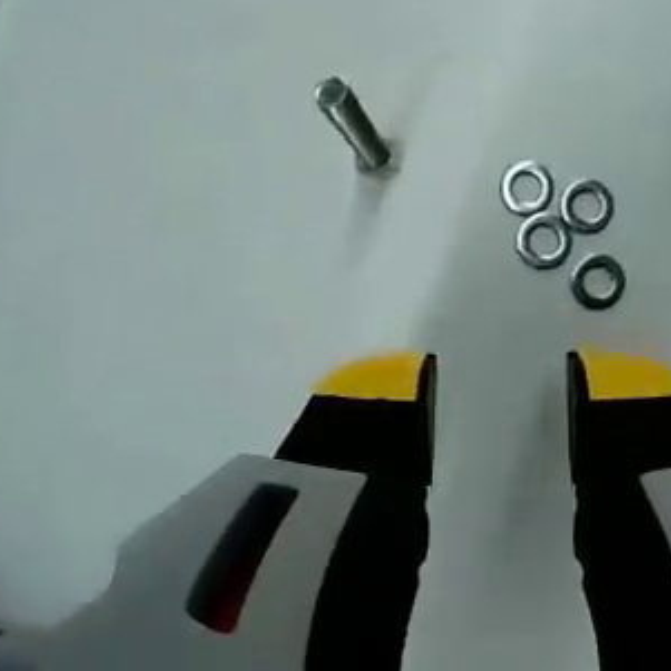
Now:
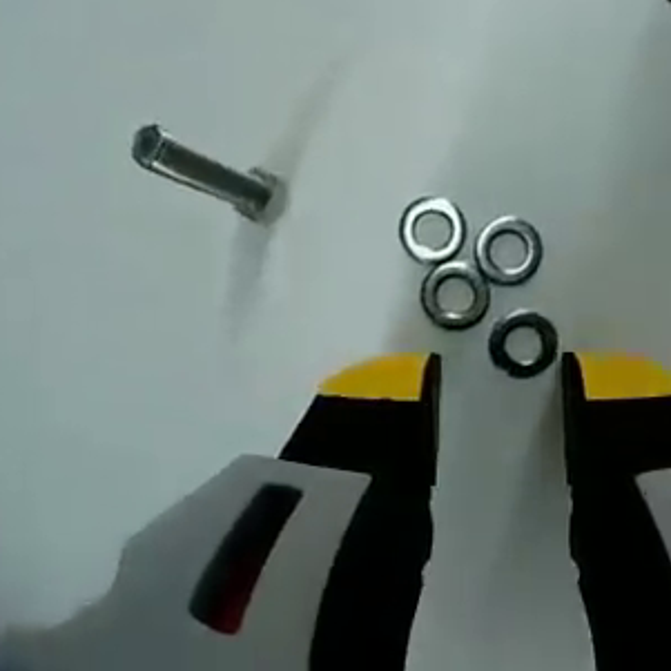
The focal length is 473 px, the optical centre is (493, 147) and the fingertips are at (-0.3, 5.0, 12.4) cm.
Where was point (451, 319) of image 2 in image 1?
[541, 260]
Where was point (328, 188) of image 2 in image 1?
[433, 157]
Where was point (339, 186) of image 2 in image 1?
[448, 151]
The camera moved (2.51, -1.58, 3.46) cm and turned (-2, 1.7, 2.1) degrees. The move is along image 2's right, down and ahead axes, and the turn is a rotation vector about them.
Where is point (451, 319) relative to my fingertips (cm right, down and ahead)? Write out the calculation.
In image 1: (541, 260)
Lens distortion: small
With the camera's turn undone = (541, 260) rotated by (2, -1.7, -2.1) degrees = (530, 241)
Disparity in x = 530 - 451 = 79 px
Pixels from centre = 530 - 493 = 37 px
Depth = (focal length * move right - pixels from centre * move ahead) / disparity = (473 * 2.51 - 37 * 3.46) / 79 = (1187.23 - 128.02) / 79 = 1059.21 / 79 = 13.4 cm
Right of the camera ≈ -1.2 cm
Down from the camera ≈ 5.1 cm
Offset = (right, down, depth) - fingertips = (-1.2, 5.1, 13.4) - (-0.3, 5.0, 12.4) = (-0.9, 0.1, 1.0) cm
Would the fingertips close on that exact spot? maybe
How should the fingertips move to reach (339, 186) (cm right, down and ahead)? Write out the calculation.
In image 1: (448, 151)
Lens distortion: small
With the camera's turn undone = (448, 151) rotated by (2, -1.7, -2.1) degrees = (434, 136)
Disparity in x = 434 - 339 = 95 px
Pixels from centre = 434 - 493 = -59 px
Depth = (focal length * move right - pixels from centre * move ahead) / disparity = (473 * 2.51 - (-59) * 3.46) / 95 = (1187.23 - (-204.14)) / 95 = 1391.37 / 95 = 14.6 cm
Right of the camera ≈ -4.9 cm
Down from the camera ≈ 1.3 cm
Offset = (right, down, depth) - fingertips = (-4.9, 1.3, 14.6) - (-0.3, 5.0, 12.4) = (-4.6, -3.7, 2.2) cm
Would the fingertips close on that exact spot? no
